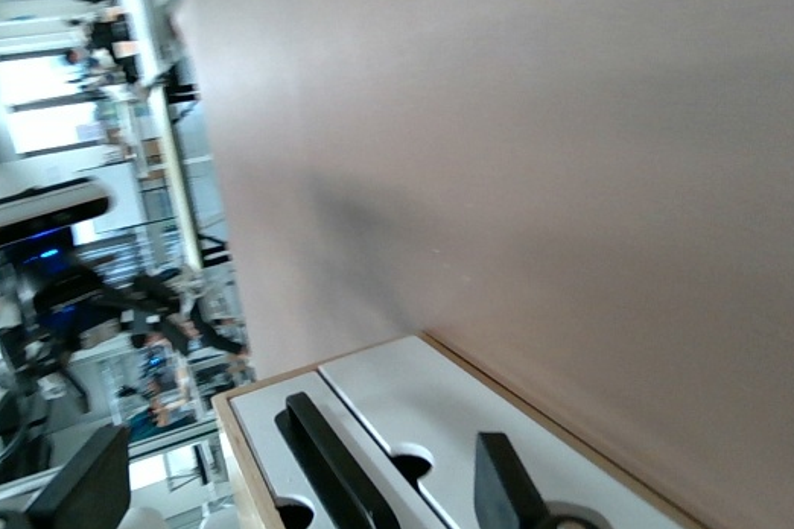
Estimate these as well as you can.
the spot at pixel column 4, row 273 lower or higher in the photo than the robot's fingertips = higher
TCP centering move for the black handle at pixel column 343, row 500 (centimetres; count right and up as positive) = (1.1, -11.3)
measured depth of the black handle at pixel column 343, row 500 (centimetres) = 33.1
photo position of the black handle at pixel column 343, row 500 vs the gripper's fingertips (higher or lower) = lower
